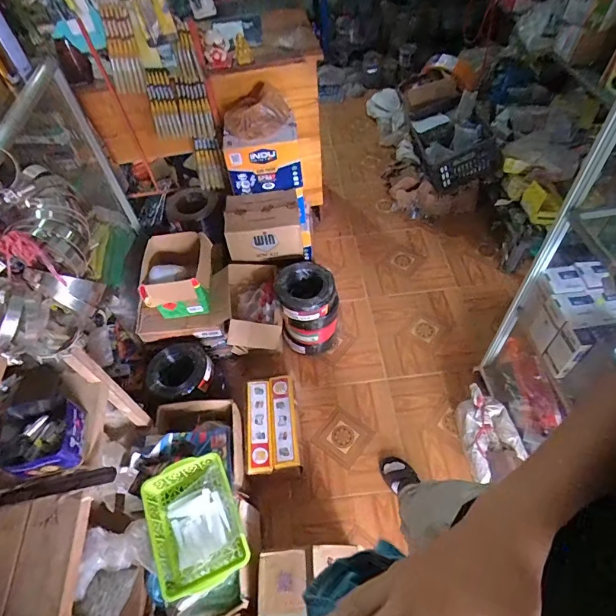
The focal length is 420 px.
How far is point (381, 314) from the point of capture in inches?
68.33

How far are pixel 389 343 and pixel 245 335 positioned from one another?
0.566 m

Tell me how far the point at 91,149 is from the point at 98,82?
0.270 metres

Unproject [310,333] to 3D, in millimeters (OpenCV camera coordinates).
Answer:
(8, 95, 1577)

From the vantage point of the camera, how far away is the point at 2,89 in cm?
107.0

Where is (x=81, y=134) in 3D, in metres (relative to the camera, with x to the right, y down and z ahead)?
(-0.745, -0.571, 1.379)

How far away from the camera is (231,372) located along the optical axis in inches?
64.70

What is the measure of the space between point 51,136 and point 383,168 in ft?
4.831

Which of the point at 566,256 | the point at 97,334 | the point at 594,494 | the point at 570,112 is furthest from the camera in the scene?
the point at 570,112

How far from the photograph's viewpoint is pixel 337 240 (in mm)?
2013

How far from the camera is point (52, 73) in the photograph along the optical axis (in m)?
1.227

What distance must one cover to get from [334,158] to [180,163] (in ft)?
2.828

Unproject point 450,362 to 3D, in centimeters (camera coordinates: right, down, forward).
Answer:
(55.0, 21.2, 162.3)

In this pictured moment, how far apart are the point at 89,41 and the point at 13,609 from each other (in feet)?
5.113

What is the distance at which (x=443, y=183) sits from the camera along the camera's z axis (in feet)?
6.347

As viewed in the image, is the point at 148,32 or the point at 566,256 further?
the point at 148,32

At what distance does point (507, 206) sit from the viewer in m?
1.858

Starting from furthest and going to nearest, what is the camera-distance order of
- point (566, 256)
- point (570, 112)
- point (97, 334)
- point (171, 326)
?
1. point (570, 112)
2. point (171, 326)
3. point (97, 334)
4. point (566, 256)

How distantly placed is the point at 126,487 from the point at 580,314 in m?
1.136

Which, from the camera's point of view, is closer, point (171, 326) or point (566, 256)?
point (566, 256)

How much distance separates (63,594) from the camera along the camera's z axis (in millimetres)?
780

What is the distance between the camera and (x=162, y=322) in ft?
4.980

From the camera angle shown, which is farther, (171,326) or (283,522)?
(171,326)
